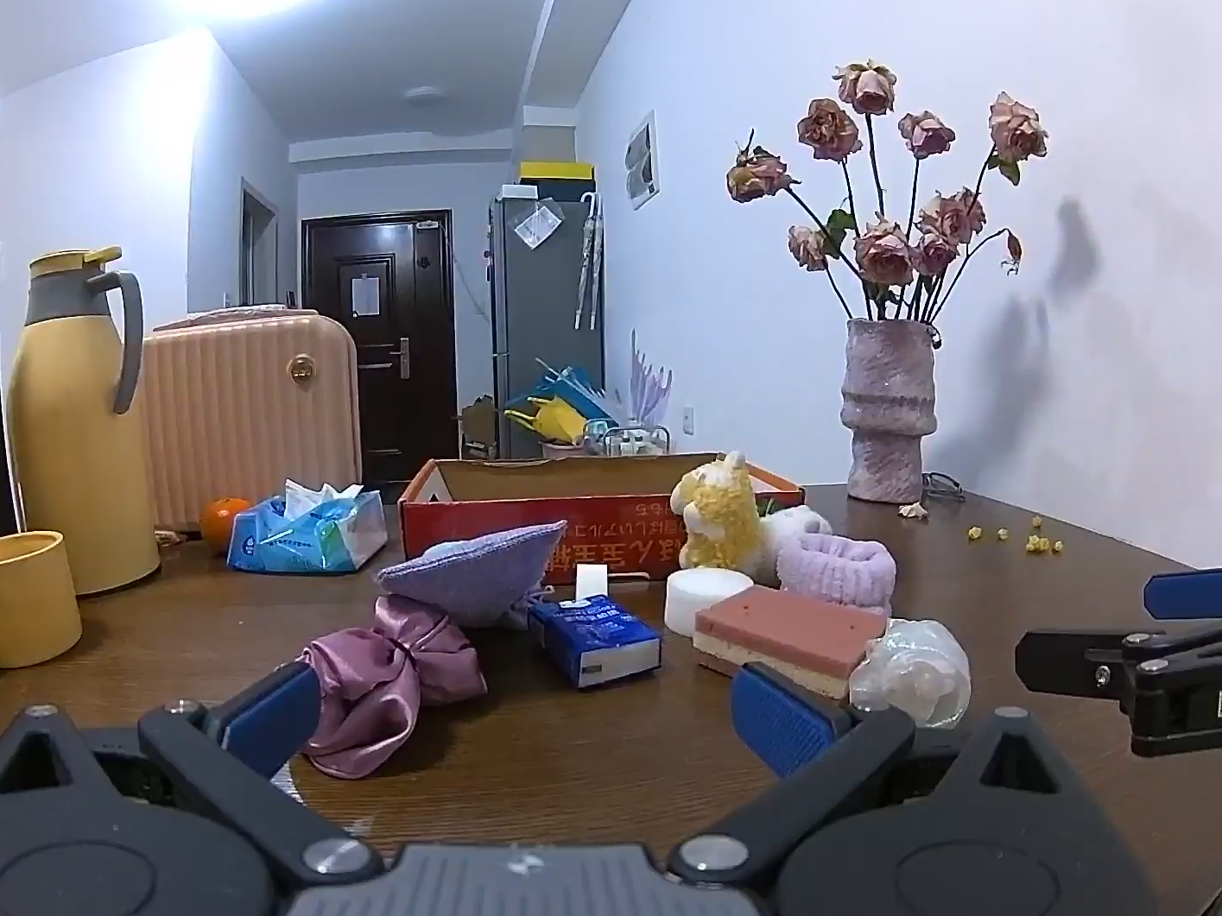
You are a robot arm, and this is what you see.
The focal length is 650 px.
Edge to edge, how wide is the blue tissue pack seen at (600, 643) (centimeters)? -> 6.8 cm
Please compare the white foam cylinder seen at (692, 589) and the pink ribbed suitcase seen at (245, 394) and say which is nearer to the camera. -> the white foam cylinder
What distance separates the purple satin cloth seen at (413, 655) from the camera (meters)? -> 0.301 m
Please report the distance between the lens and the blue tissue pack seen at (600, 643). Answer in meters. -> 0.343 m
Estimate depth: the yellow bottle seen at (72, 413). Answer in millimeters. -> 448 mm
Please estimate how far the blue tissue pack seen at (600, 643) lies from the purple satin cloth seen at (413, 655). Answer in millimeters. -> 103 mm
